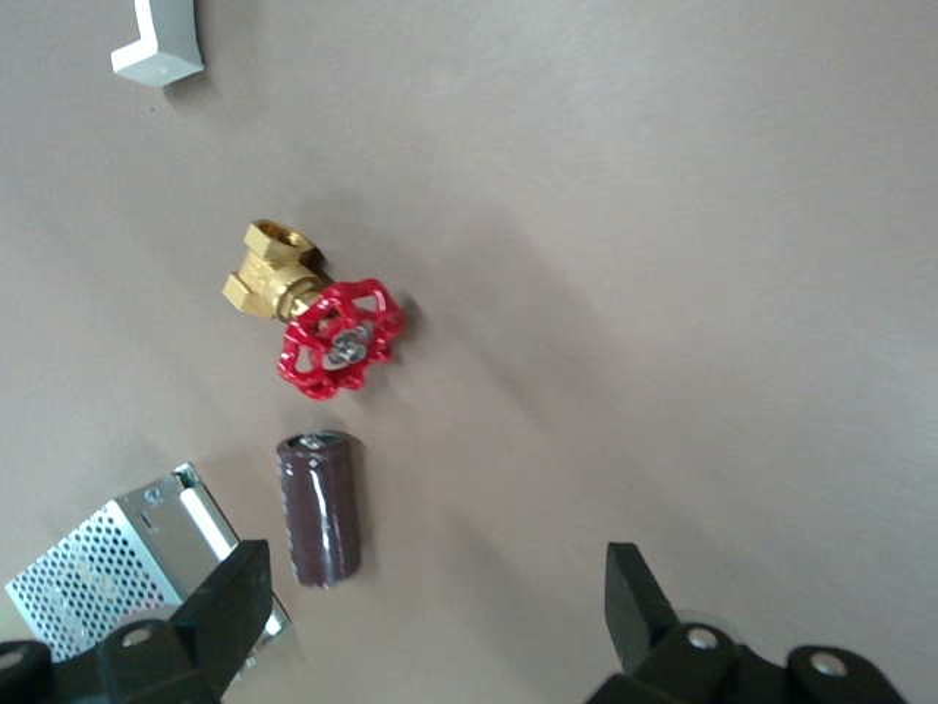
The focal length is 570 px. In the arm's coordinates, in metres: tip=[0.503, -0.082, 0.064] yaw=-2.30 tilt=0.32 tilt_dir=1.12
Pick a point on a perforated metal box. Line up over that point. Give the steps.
Perforated metal box: pixel (110, 558)
Going straight down, the gripper lands at: (503, 478)
Gap right in the image ≈ -0.181 m
Gap up in the image ≈ -0.046 m
Image right, in the arm's axes = (cos(yaw), sin(yaw)) = (cos(-2.30), sin(-2.30)) = (-0.666, -0.746)
Image up, in the arm's axes = (-sin(yaw), cos(yaw)) = (0.746, -0.666)
Move = gap right × image right + gap up × image up = -0.181 × (-0.666, -0.746) + (-0.046) × (0.746, -0.666) = (0.086, 0.166) m
Target = tip + move = (0.503, -0.082) + (0.086, 0.166) = (0.589, 0.084) m
Length of the move = √(0.086² + 0.166²) = 0.187 m
Lined up to begin with (within 0.02 m)? 0.187 ≥ 0.02, so no
